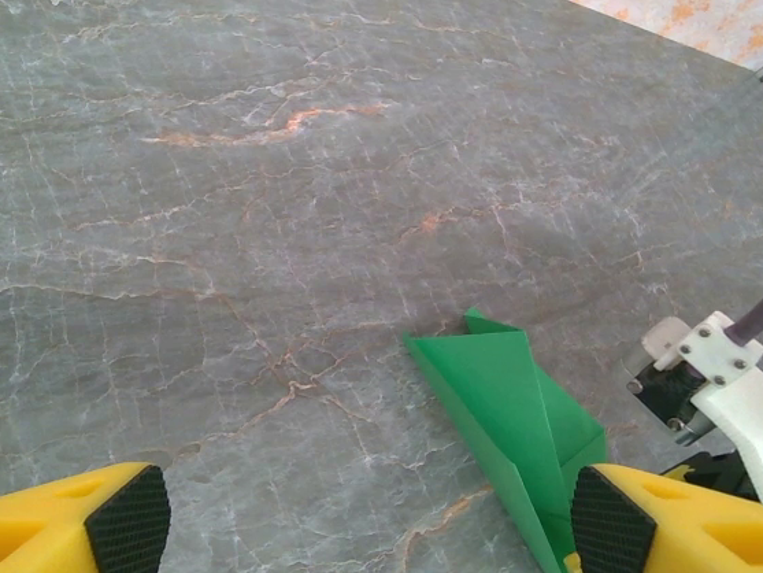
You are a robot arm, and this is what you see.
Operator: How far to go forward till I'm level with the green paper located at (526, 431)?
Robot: 13.7 centimetres
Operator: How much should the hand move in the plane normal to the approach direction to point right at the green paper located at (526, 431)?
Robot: 7.6 centimetres right, then 10.4 centimetres down
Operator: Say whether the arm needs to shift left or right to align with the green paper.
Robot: right
